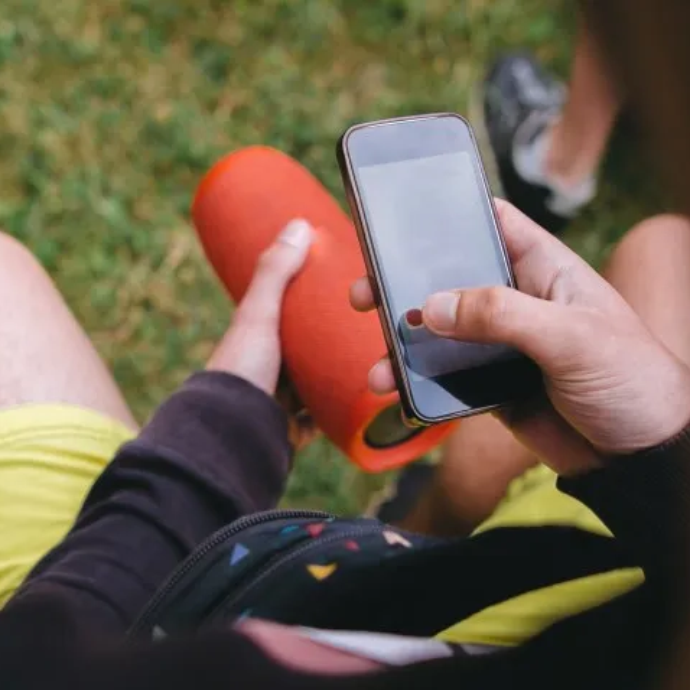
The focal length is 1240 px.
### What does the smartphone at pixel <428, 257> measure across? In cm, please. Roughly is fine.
Approx. 6 centimeters.

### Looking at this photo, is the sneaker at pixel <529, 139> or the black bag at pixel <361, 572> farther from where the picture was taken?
The sneaker.

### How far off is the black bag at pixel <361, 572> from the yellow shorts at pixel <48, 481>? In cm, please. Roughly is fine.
Approx. 20 centimeters.

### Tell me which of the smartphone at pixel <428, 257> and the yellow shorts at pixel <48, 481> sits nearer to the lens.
The smartphone.

